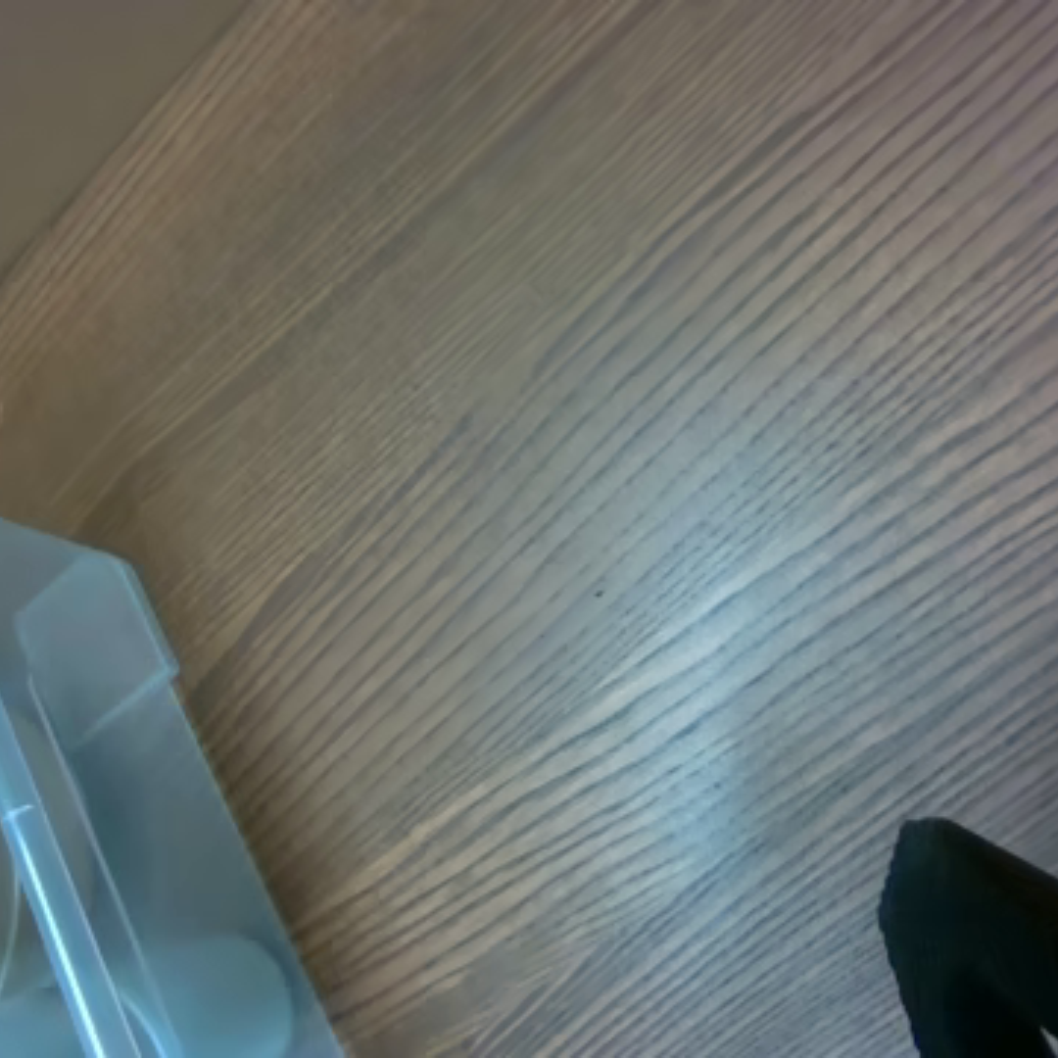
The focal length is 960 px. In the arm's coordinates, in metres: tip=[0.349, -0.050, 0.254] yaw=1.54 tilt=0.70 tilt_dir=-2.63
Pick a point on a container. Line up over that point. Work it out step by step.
Container: at (51, 636)
Spot straight below the gripper: (722, 734)
Gap right in the picture ~ -0.303 m
Gap up in the picture ~ 0.037 m
Picture right, in the arm's axes = (cos(yaw), sin(yaw)) = (cos(1.54), sin(1.54)) = (0.031, 1.000)
Picture up, in the arm's axes = (-sin(yaw), cos(yaw)) = (-1.000, 0.031)
Move = gap right * picture right + gap up * picture up = -0.303 * (0.031, 1.000) + 0.037 * (-1.000, 0.031) = (-0.046, -0.302) m
New position = tip + move = (0.349, -0.050) + (-0.046, -0.302) = (0.303, -0.352) m
Length of the move = sqrt((-0.046)**2 + (-0.302)**2) = 0.305 m
Already lined up (within 0.02 m)? 0.305 >= 0.02, so no
